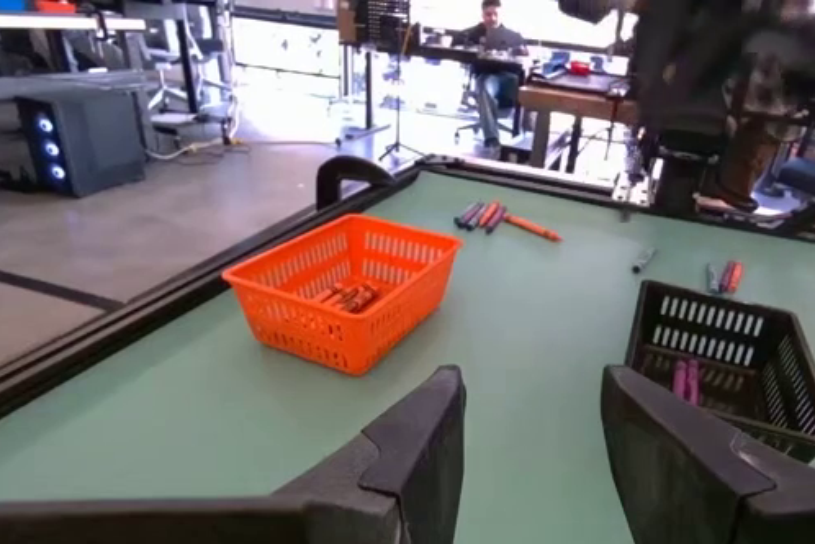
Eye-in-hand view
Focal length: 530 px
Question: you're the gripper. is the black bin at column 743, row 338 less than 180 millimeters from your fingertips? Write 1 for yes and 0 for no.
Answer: 0

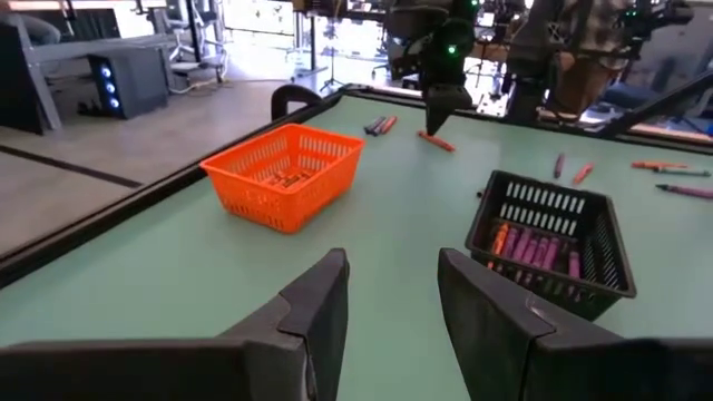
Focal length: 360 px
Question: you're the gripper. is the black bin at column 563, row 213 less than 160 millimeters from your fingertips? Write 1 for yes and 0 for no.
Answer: 0

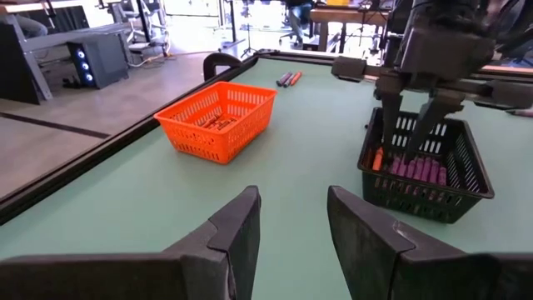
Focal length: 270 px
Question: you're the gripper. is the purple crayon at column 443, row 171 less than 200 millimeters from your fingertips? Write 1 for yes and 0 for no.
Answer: 0

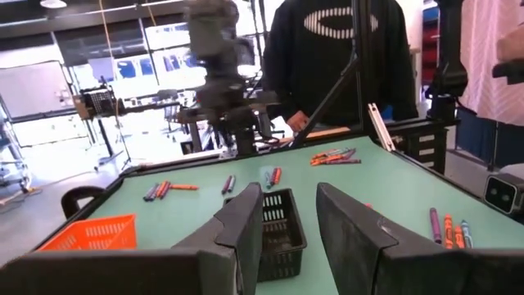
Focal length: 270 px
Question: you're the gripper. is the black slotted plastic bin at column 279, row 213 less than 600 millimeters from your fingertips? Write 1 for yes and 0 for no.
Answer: 1

